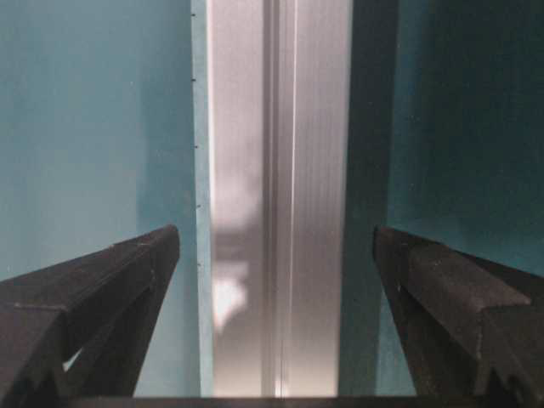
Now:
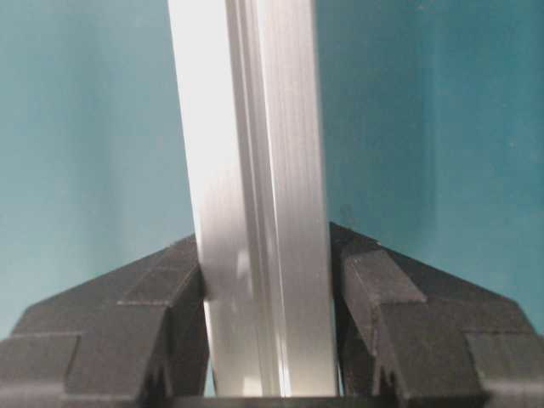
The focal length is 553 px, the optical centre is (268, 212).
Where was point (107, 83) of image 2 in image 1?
[42, 98]
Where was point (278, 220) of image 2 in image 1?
moved
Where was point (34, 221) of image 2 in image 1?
out of view
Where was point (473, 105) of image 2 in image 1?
out of view
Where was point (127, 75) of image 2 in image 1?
[76, 87]
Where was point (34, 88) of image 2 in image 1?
out of view
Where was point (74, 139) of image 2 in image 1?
out of view
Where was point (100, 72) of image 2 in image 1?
[32, 80]
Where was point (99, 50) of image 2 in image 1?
[31, 45]
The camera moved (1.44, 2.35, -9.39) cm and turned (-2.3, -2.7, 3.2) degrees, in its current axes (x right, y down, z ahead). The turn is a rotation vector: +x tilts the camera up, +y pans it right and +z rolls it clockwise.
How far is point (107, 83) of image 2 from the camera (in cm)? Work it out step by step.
Same point in image 1: (42, 98)
Lens distortion: small
With the camera's turn undone = (42, 98) rotated by (2.3, 2.7, -3.2) degrees = (64, 89)
Shift in x = 64 - 107 = -43 px
Pixels from centre = 64 - 268 = -204 px
Depth = (focal length · move right - pixels from centre · move ahead) / shift = (553 · 1.44 - (-204) · (-9.39)) / (-43) = (796.32 - 1915.56) / (-43) = -1119.24 / (-43) = 26.0 cm
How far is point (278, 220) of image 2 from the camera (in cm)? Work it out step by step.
Same point in image 1: it moved, so can't triangulate
Depth ≈ 11.7 cm
